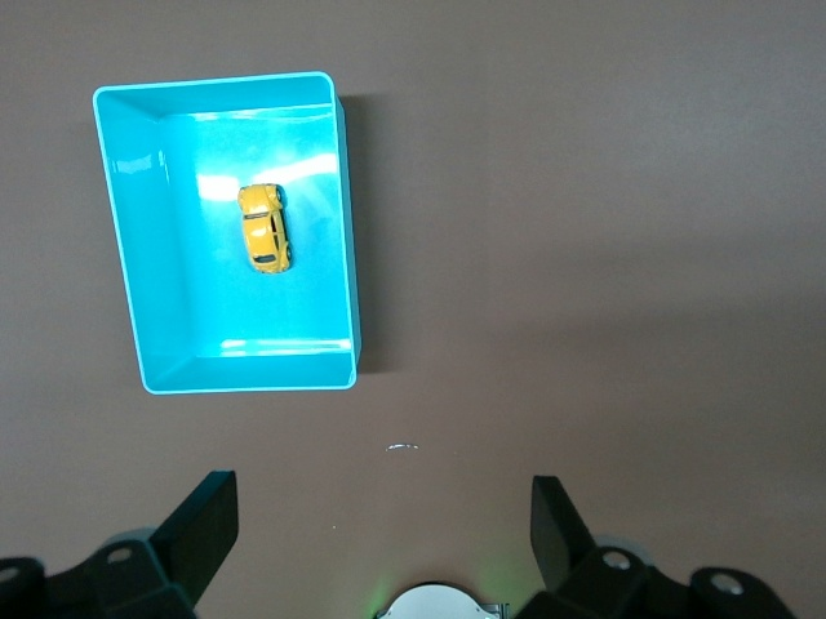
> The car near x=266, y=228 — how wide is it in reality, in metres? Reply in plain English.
The physical width of the car near x=266, y=228 comes out to 0.048 metres.
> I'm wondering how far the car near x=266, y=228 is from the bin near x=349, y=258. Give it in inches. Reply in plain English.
The actual distance between the bin near x=349, y=258 and the car near x=266, y=228 is close to 4.5 inches.
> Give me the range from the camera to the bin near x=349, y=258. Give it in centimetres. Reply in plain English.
Measured from the camera, the bin near x=349, y=258 is 53.2 centimetres away.
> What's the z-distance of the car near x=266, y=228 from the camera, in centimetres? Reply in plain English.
The distance from the camera to the car near x=266, y=228 is 57.1 centimetres.
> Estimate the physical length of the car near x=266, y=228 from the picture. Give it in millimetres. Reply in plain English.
The longest side of the car near x=266, y=228 is approximately 102 millimetres.
